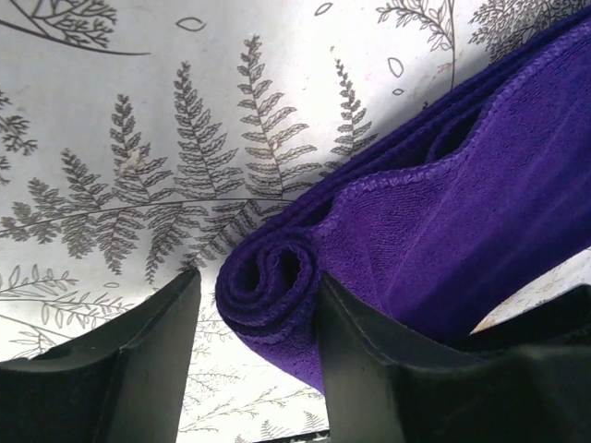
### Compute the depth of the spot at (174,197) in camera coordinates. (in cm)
12.3

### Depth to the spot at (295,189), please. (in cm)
14.4

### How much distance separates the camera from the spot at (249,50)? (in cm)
10.6

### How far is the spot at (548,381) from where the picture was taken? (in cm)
3.5

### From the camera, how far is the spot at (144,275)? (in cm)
13.6

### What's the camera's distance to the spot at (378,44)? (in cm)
12.3

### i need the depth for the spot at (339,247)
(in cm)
14.3

